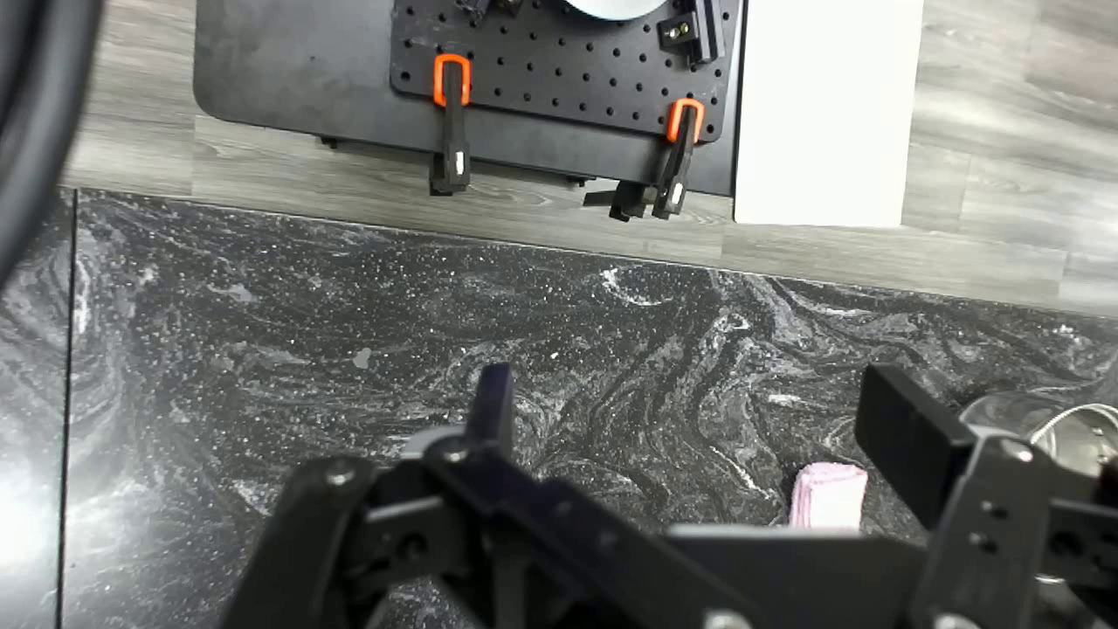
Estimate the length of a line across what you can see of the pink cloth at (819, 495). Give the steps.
Actual size: about 7.1 cm
Opposite edges: (793, 492), (862, 500)
Size in pixels = sqrt((862 - 793)^2 + (500 - 492)^2) = 69 px
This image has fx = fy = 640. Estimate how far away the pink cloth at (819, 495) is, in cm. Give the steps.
Distance = focal length * actual size / size in pixels = 640 * 7.1 / 69 = 65.9 cm
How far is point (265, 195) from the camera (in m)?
0.977
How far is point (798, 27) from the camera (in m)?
0.618
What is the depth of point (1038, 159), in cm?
145.8
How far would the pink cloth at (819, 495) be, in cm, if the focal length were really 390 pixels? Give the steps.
Distance = focal length * actual size / size in pixels = 390 * 7.1 / 69 = 40.1 cm
